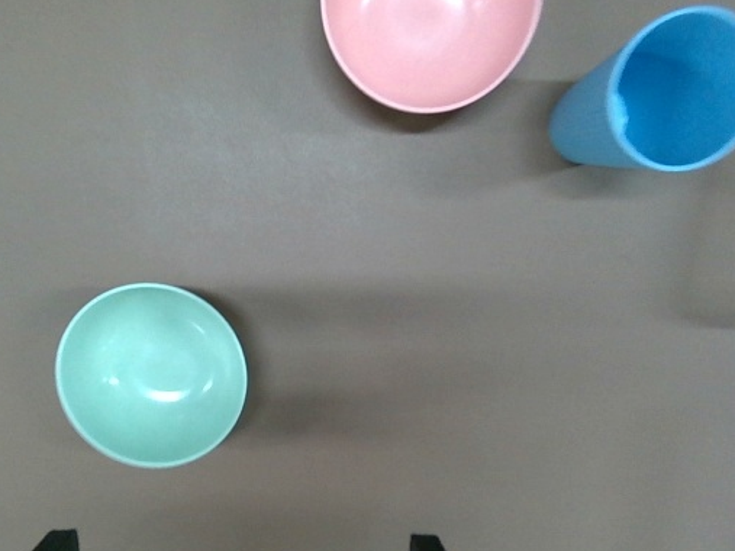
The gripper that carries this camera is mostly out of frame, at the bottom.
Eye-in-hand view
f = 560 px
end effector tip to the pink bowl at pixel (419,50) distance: 13.9 inches.
